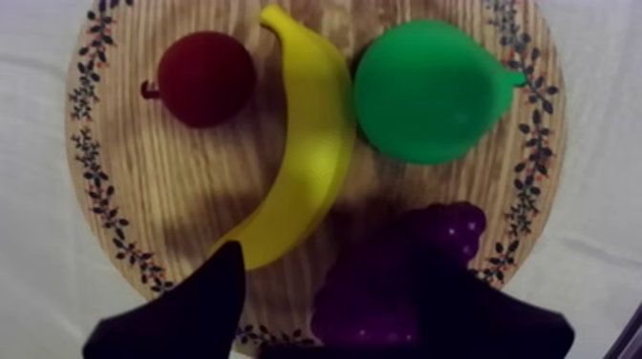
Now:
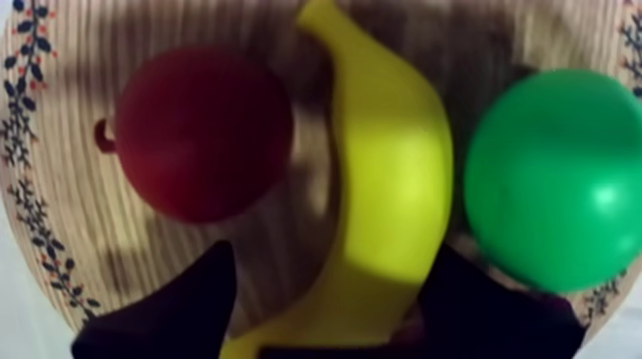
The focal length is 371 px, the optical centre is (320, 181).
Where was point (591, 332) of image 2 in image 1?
[524, 251]
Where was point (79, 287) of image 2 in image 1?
[115, 210]
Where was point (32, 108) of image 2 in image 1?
[97, 80]
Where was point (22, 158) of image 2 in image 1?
[85, 114]
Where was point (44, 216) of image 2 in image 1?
[96, 154]
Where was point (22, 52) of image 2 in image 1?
[92, 45]
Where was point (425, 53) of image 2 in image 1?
[337, 32]
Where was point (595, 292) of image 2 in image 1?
[515, 209]
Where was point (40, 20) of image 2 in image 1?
[106, 25]
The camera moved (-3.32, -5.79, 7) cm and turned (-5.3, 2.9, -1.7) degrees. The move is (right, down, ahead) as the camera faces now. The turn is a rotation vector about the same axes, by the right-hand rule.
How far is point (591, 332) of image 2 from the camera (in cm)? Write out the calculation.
Match in image 1: (524, 251)
Lens distortion: too large to triangulate
Depth ≈ 15.9 cm
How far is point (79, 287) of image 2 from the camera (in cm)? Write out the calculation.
Match in image 1: (115, 210)
Lens distortion: too large to triangulate
Depth ≈ 14.9 cm
